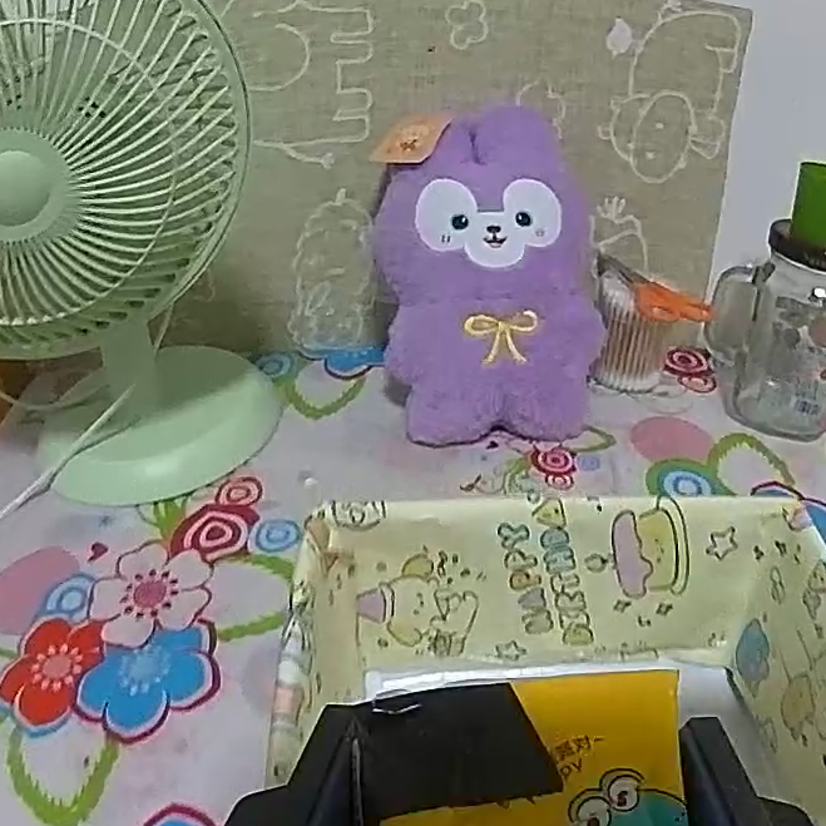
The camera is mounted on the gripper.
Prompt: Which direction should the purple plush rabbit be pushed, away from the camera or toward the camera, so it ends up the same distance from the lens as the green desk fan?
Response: Toward the camera

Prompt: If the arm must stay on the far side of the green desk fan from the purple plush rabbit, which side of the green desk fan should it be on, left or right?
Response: Left

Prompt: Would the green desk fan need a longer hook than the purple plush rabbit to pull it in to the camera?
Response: No

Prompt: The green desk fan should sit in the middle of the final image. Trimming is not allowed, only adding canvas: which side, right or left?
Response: Left

